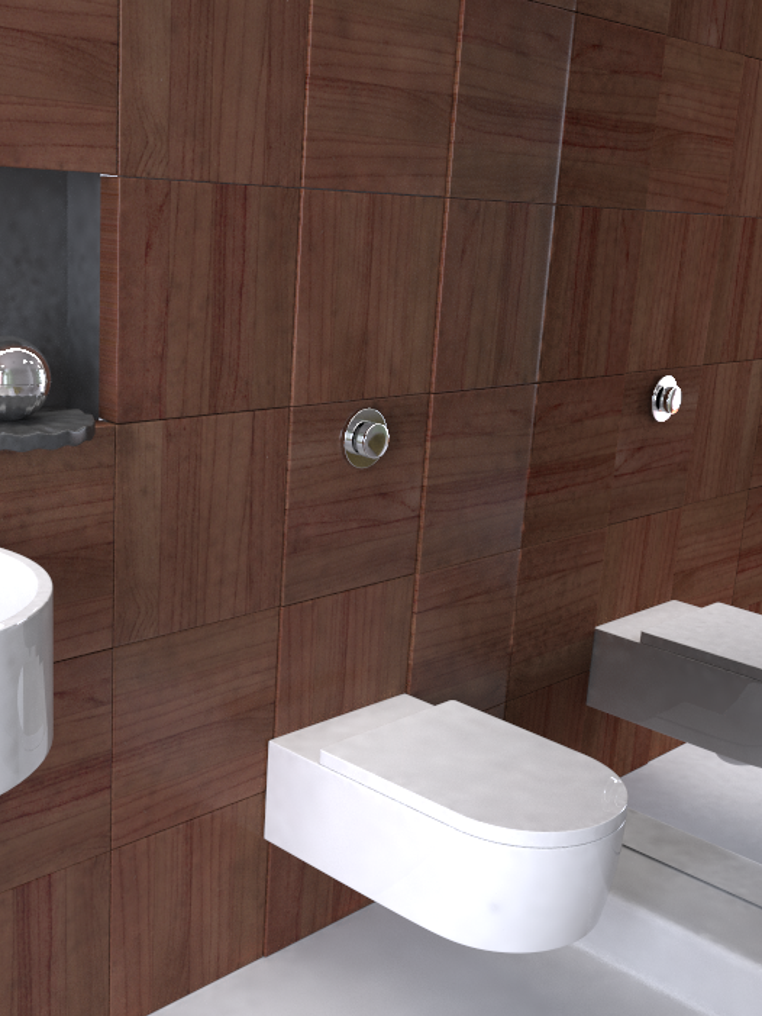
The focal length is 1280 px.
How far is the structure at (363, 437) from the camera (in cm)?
205.5
